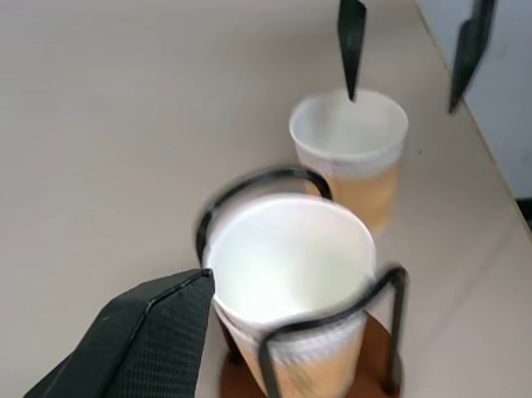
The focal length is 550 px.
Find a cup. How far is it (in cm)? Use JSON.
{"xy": [350, 141], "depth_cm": 35.9}
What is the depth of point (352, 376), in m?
0.29
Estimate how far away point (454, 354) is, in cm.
32.0
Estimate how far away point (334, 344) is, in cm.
22.9
